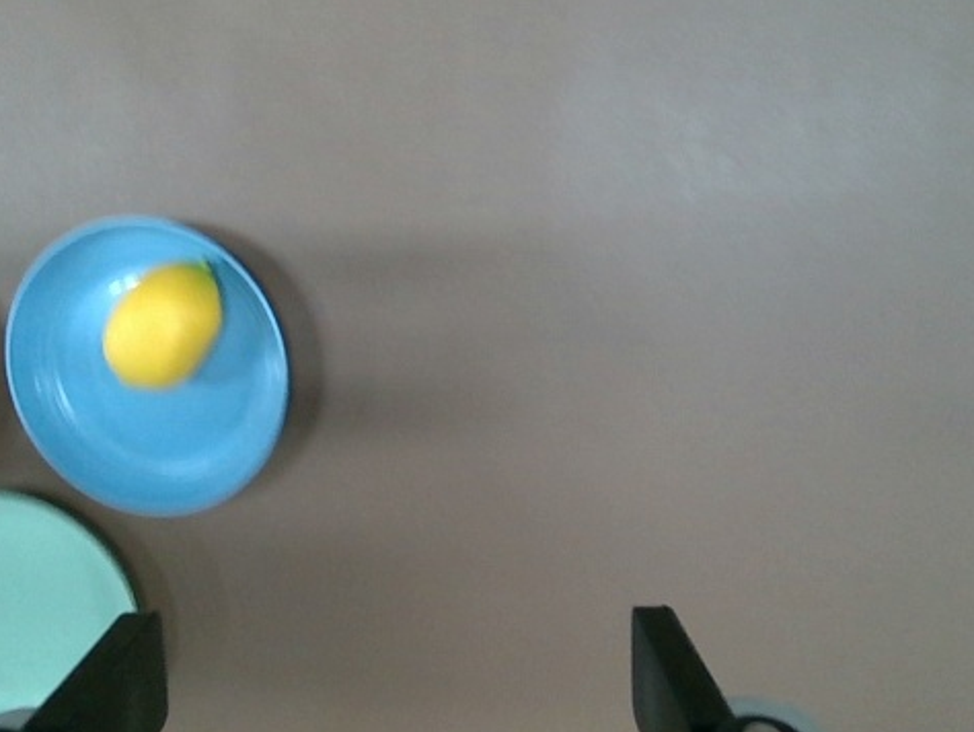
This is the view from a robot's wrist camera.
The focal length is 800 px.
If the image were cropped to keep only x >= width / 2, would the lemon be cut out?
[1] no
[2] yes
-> 2
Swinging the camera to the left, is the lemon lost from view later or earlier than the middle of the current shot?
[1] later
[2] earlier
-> 1
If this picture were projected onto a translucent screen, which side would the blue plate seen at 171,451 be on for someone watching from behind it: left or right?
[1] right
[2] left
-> 1
